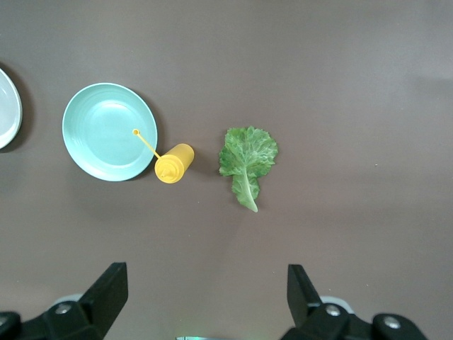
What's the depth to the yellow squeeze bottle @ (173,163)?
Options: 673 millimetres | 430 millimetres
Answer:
430 millimetres
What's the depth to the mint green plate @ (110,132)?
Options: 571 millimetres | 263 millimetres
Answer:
571 millimetres
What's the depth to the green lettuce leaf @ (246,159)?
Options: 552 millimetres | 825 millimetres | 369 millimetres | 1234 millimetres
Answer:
552 millimetres
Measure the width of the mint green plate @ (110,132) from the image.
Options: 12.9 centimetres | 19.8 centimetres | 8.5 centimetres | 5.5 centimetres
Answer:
19.8 centimetres
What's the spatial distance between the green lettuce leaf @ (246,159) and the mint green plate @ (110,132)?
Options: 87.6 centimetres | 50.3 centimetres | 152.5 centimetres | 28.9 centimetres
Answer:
28.9 centimetres
